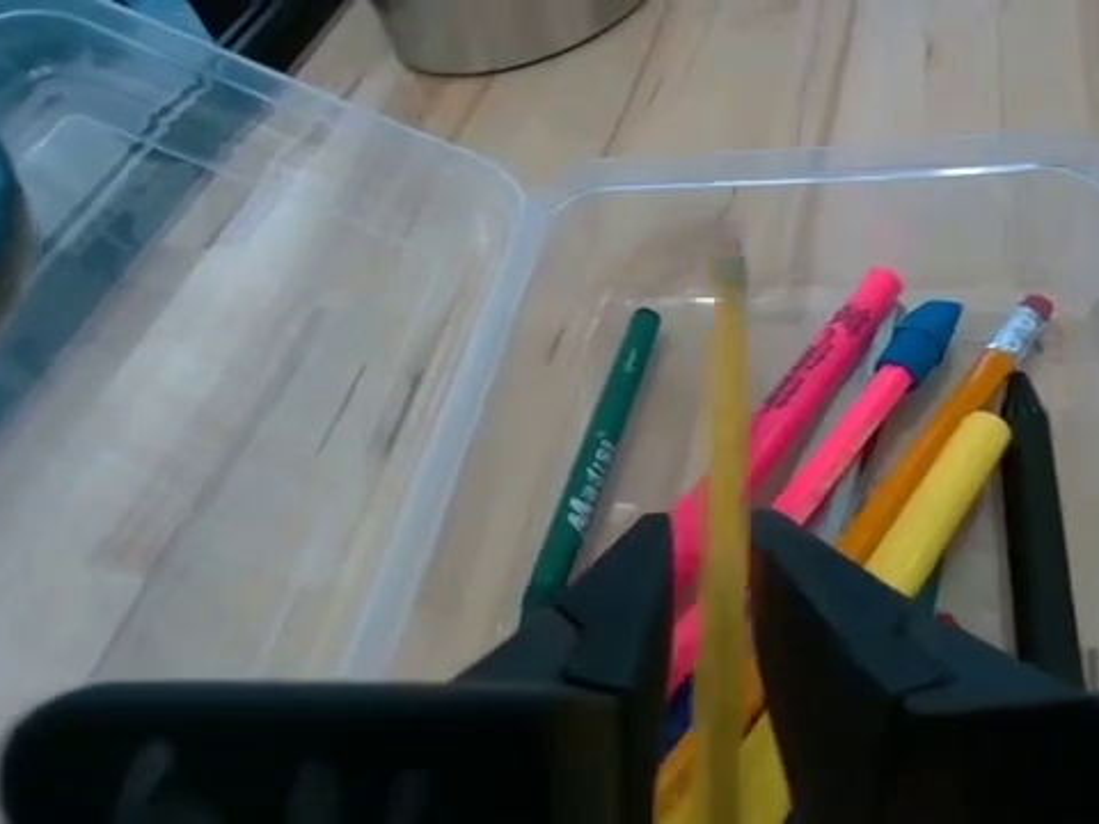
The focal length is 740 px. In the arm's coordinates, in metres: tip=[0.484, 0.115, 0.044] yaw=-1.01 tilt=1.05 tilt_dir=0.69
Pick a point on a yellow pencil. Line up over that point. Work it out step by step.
Yellow pencil: pixel (729, 559)
Spot straight below the gripper: (751, 657)
Gap right in the image ≈ 0.001 m
Gap up in the image ≈ 0.005 m
Image right, in the arm's axes = (cos(yaw), sin(yaw)) = (cos(-1.01), sin(-1.01)) = (0.532, -0.847)
Image up, in the arm's axes = (-sin(yaw), cos(yaw)) = (0.847, 0.532)
Move = gap right × image right + gap up × image up = 0.001 × (0.532, -0.847) + 0.005 × (0.847, 0.532) = (0.005, 0.002) m
Target = tip + move = (0.484, 0.115) + (0.005, 0.002) = (0.489, 0.117) m
Length of the move = √(0.005² + 0.002²) = 0.005 m
Lined up to begin with (within 0.02 m)? 0.005 < 0.02, so yes
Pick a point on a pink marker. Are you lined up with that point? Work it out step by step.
Pink marker: pixel (912, 353)
Spot straight below the gripper: (751, 657)
Gap right in the image ≈ 0.042 m
Gap up in the image ≈ 0.056 m
Image right, in the arm's axes = (cos(yaw), sin(yaw)) = (cos(-1.01), sin(-1.01)) = (0.532, -0.847)
Image up, in the arm's axes = (-sin(yaw), cos(yaw)) = (0.847, 0.532)
Move = gap right × image right + gap up × image up = 0.042 × (0.532, -0.847) + 0.056 × (0.847, 0.532) = (0.070, -0.006) m
Target = tip + move = (0.484, 0.115) + (0.070, -0.006) = (0.554, 0.109) m
Length of the move = √(0.070² + (-0.006)²) = 0.070 m
Lined up (within 0.02 m)? 0.070 ≥ 0.02, so no
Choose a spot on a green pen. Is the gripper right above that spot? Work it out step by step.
Green pen: pixel (578, 504)
Spot straight below the gripper: (751, 657)
Gap right in the image ≈ -0.033 m
Gap up in the image ≈ 0.034 m
Image right, in the arm's axes = (cos(yaw), sin(yaw)) = (cos(-1.01), sin(-1.01)) = (0.532, -0.847)
Image up, in the arm's axes = (-sin(yaw), cos(yaw)) = (0.847, 0.532)
Move = gap right × image right + gap up × image up = -0.033 × (0.532, -0.847) + 0.034 × (0.847, 0.532) = (0.011, 0.046) m
Target = tip + move = (0.484, 0.115) + (0.011, 0.046) = (0.495, 0.161) m
Length of the move = √(0.011² + 0.046²) = 0.047 m
Lined up (within 0.02 m)? 0.047 ≥ 0.02, so no
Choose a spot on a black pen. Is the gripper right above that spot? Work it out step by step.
Black pen: pixel (1045, 626)
Spot straight below the gripper: (751, 657)
Gap right in the image ≈ 0.052 m
Gap up in the image ≈ -0.002 m
Image right, in the arm's axes = (cos(yaw), sin(yaw)) = (cos(-1.01), sin(-1.01)) = (0.532, -0.847)
Image up, in the arm's axes = (-sin(yaw), cos(yaw)) = (0.847, 0.532)
Move = gap right × image right + gap up × image up = 0.052 × (0.532, -0.847) + (-0.002) × (0.847, 0.532) = (0.026, -0.045) m
Target = tip + move = (0.484, 0.115) + (0.026, -0.045) = (0.510, 0.070) m
Length of the move = √(0.026² + (-0.045)²) = 0.052 m
Lined up (within 0.02 m)? 0.052 ≥ 0.02, so no
